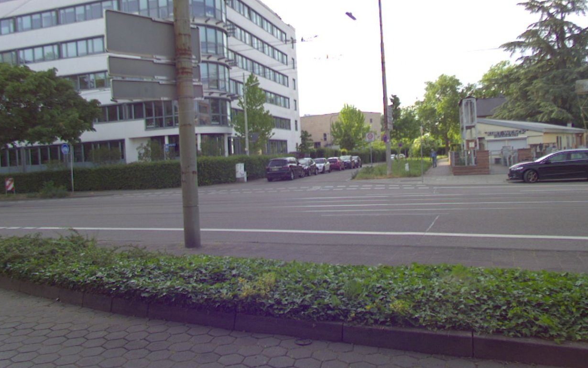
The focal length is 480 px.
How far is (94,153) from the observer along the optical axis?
132 ft

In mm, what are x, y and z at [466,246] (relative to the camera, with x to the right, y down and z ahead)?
(2956, 1040, 8278)

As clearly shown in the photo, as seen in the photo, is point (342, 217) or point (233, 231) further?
point (342, 217)

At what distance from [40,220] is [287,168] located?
61.6ft

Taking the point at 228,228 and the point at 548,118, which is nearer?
the point at 228,228

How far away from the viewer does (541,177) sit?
23218mm

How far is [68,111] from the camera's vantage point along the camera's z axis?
31579 millimetres

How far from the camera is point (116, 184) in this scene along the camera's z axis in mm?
33188

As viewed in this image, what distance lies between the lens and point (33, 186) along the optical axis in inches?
1400

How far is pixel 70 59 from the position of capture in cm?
4360

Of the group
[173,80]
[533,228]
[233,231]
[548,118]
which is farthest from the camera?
[548,118]

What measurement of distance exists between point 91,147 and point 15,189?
28.1 feet

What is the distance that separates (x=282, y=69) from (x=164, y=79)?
60432 mm

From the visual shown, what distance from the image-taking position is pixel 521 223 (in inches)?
423

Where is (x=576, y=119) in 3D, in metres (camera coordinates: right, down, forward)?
(40.48, -9.07, 68.71)

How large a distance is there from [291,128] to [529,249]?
63.3m

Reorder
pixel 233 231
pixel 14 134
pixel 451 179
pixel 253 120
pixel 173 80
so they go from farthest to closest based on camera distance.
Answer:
pixel 253 120
pixel 14 134
pixel 451 179
pixel 233 231
pixel 173 80

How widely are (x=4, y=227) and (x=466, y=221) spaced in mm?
14633

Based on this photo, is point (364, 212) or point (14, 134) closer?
point (364, 212)

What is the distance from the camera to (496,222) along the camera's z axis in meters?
11.1

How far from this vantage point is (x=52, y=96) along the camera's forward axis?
3148 cm

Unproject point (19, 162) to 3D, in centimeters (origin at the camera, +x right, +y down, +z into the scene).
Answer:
(-2513, -187, 4332)

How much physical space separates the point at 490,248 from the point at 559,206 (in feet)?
19.1
